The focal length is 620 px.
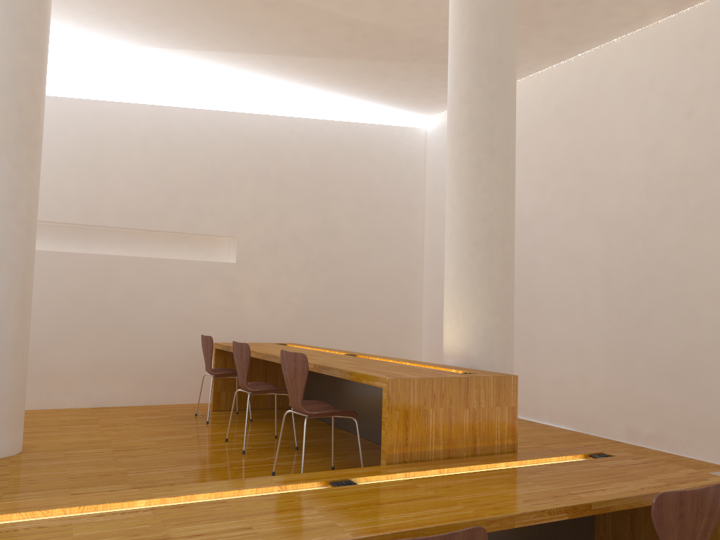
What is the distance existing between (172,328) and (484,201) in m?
3.51

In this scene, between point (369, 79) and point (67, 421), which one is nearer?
point (67, 421)

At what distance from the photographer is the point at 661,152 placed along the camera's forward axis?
4531 millimetres

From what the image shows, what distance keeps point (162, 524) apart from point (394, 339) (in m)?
5.22

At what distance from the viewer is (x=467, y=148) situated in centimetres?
375

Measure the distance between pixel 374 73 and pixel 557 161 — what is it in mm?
1905

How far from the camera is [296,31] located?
5.15 metres

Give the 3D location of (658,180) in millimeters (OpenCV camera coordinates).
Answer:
(2173, -653, 4539)

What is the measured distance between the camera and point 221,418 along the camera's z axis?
17.1ft

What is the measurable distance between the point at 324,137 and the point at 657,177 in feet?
11.4

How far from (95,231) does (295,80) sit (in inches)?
95.9

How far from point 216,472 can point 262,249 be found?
3.22 meters

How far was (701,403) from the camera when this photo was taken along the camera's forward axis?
415cm

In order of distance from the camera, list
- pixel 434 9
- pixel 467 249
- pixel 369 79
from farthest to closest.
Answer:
1. pixel 369 79
2. pixel 434 9
3. pixel 467 249

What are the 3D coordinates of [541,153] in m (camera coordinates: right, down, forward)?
(1.64, -1.05, 5.63)

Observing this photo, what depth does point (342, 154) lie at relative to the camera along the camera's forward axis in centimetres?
686

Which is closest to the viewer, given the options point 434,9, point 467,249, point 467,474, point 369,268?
point 467,474

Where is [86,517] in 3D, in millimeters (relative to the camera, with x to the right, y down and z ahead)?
(-864, 779, 1967)

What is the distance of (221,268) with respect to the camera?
619 centimetres

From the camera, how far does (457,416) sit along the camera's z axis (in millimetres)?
2980

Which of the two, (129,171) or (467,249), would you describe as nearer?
(467,249)

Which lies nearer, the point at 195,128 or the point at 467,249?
the point at 467,249

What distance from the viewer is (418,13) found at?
4741 mm
